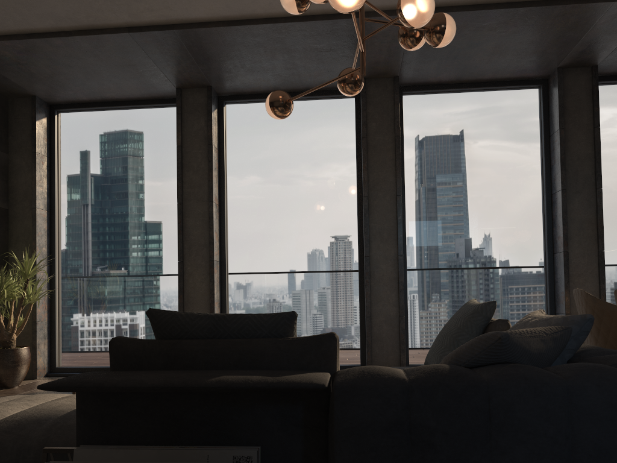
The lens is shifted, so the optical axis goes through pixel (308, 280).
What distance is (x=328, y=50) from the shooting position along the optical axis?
476 centimetres

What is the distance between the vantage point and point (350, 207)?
18.5 feet

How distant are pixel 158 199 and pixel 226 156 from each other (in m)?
0.88

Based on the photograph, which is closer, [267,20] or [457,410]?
[457,410]

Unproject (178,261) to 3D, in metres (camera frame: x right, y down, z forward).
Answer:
(-1.34, -0.19, 5.47)

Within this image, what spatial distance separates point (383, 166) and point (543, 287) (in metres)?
2.05

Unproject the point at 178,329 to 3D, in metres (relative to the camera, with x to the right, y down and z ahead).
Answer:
(-0.44, 0.17, 1.82)

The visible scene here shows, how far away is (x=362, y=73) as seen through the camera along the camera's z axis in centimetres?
299

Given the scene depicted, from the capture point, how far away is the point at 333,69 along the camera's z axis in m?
5.16

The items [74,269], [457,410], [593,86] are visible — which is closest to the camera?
[457,410]

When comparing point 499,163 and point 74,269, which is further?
point 74,269

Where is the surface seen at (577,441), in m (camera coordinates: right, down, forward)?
(0.71, 0.43, 1.41)

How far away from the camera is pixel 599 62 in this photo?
5116 mm

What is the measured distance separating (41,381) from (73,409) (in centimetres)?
374

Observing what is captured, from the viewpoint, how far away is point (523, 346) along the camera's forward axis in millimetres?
1640

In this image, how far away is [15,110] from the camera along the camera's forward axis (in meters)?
5.71

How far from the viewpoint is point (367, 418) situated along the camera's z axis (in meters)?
1.45

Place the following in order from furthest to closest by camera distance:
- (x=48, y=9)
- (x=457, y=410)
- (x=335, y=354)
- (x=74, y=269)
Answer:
(x=74, y=269), (x=48, y=9), (x=335, y=354), (x=457, y=410)

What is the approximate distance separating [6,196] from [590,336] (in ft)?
18.5

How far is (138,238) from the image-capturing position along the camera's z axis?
5.83 metres

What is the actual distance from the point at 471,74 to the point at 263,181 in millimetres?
2373

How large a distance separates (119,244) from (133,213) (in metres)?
0.37
